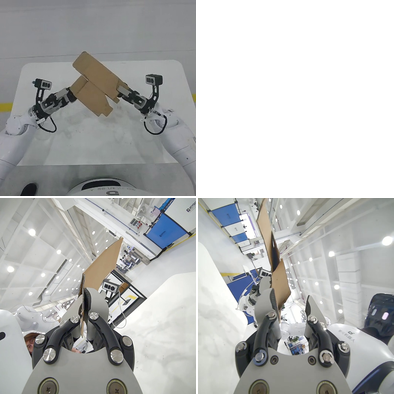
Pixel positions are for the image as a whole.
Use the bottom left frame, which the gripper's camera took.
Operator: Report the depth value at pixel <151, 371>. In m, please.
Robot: 0.263
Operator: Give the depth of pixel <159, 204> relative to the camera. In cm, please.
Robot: 313.9
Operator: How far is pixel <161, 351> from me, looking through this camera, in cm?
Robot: 28.7
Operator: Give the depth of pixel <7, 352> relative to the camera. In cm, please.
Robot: 26.1
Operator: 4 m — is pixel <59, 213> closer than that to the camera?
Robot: yes
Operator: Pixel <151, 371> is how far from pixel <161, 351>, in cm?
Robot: 6.5
